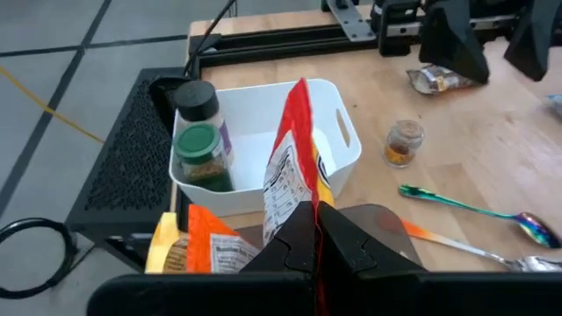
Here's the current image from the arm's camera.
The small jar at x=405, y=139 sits 335 mm from the camera.
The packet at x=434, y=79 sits 440 mm from the camera.
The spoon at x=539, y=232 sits 297 mm from the camera.
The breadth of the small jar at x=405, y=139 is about 36 mm.
